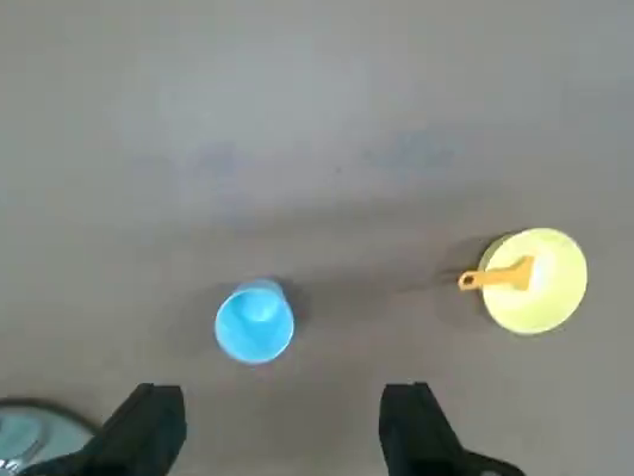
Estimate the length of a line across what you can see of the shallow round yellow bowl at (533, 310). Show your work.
Real size ≈ 11.5 cm
Edge pixels: (522, 231), (547, 329)
Apparent size = sqrt((547 - 522)^2 + (329 - 231)^2) = 101 px
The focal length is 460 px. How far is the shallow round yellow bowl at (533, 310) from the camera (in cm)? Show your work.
Depth = focal length * real size / apparent size = 460 * 11.5 / 101 = 52.4 cm
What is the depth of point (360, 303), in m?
0.543
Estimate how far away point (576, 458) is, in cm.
60.5
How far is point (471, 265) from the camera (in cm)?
54.2
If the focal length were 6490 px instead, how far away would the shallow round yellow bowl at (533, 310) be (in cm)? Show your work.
Depth = focal length * real size / apparent size = 6490 * 11.5 / 101 = 739.0 cm
